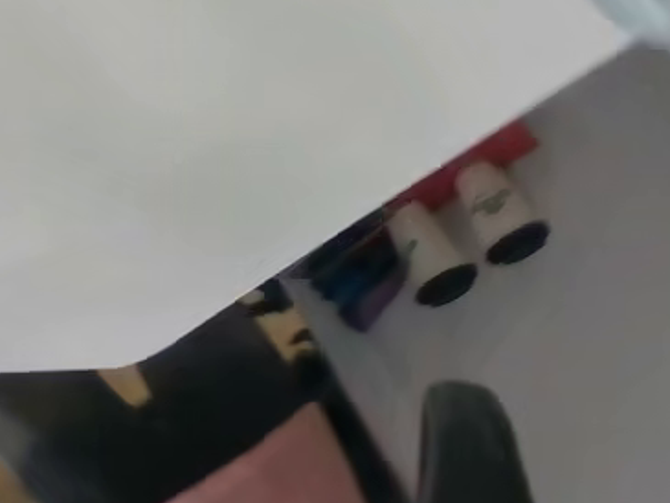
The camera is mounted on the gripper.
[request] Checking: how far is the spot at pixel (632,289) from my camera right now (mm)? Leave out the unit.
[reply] 1385
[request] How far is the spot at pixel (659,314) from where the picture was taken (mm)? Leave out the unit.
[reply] 1371
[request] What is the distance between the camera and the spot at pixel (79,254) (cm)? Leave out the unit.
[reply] 51.9
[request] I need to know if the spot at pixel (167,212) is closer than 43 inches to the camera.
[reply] Yes
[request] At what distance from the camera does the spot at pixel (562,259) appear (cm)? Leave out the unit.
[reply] 142.5
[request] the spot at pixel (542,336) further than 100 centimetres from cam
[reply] Yes
